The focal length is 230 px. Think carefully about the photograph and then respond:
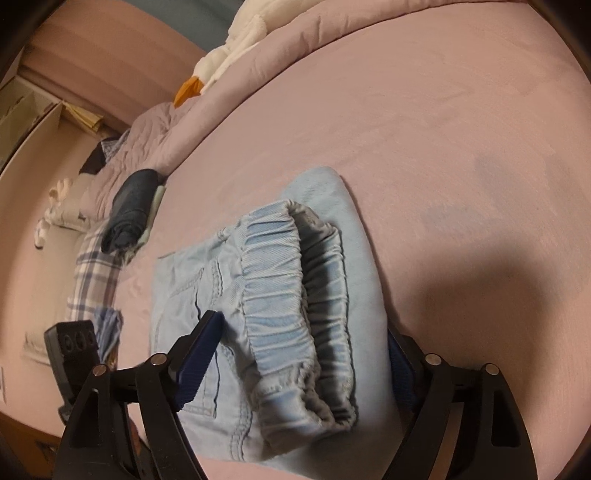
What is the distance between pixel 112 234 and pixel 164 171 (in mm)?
229

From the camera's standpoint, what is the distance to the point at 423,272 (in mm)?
96

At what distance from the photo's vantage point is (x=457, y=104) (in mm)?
107

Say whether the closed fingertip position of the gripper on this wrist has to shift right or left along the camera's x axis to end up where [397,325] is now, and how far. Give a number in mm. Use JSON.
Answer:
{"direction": "right", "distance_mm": 47}

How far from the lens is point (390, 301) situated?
0.332 ft

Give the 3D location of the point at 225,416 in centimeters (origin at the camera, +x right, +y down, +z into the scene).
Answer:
(-4.0, 9.5, 10.2)

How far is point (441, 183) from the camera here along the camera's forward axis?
10.3 centimetres

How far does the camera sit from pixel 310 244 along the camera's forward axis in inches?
4.48

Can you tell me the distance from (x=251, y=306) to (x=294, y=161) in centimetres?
15.0

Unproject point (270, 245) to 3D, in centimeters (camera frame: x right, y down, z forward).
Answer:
(-1.1, -0.3, 10.1)

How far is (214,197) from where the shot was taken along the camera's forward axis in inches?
11.30

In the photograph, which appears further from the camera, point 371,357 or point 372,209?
point 372,209

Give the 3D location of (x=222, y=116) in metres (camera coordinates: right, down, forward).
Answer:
(-0.163, -0.303, 0.420)

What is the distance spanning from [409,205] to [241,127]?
12.94 inches

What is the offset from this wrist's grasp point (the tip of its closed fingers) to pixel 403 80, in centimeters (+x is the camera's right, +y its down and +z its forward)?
(10.1, -19.8, 2.0)

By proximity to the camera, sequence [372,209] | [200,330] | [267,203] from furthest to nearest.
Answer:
[267,203], [372,209], [200,330]

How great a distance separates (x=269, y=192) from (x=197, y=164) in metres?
0.300

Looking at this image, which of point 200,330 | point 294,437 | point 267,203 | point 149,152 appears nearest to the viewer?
point 294,437

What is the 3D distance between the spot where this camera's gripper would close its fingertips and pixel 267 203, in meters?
0.111

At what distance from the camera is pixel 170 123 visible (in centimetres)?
86.5

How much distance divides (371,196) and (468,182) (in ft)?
0.202

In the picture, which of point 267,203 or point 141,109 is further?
point 141,109

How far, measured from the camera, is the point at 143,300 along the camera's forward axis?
352 mm

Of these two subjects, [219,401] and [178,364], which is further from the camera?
[219,401]

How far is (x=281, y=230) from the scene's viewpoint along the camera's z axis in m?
0.101

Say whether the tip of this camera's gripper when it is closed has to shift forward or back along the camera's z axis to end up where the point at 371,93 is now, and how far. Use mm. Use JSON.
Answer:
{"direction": "forward", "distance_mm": 40}

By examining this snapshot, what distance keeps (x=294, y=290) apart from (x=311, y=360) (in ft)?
0.095
